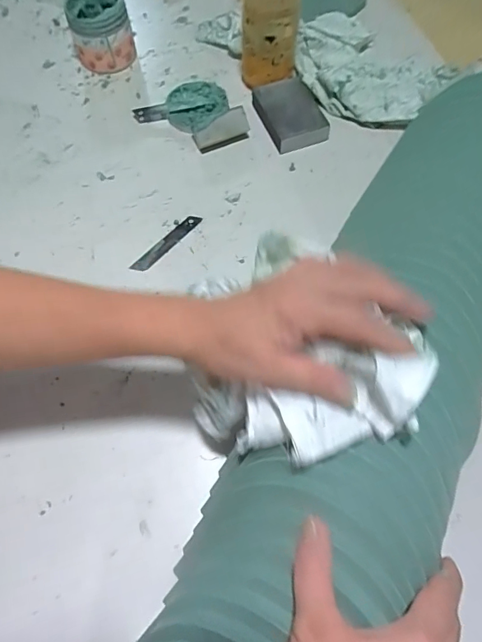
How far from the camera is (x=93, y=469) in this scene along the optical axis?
399 millimetres

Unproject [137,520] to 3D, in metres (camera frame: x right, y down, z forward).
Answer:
(-0.092, 0.176, 0.382)

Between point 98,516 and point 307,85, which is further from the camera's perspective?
point 307,85

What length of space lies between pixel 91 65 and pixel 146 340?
20.51 inches

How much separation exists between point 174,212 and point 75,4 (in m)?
0.341

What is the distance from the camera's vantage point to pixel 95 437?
1.352ft

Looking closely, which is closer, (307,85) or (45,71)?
(307,85)

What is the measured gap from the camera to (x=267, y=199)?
1.726ft

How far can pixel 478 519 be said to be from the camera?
377 millimetres

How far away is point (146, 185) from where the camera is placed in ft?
1.757

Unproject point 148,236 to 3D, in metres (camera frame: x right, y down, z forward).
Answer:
(-0.108, -0.099, 0.506)

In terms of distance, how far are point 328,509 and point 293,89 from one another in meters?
0.524

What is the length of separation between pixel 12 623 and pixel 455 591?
333 mm

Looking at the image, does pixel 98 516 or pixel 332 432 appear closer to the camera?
pixel 332 432

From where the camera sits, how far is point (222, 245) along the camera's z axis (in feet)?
1.641

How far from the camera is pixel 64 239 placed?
50.4 cm

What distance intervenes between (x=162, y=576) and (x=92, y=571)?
0.059m

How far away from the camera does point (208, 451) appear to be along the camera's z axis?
0.403 meters

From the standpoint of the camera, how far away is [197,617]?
255 millimetres

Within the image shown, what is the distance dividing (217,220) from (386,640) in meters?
0.422

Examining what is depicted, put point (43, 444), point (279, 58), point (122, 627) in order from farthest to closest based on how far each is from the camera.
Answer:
point (279, 58)
point (43, 444)
point (122, 627)

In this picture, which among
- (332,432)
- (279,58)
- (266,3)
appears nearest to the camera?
(332,432)

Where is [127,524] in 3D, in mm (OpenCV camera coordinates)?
(-100, 178, 380)
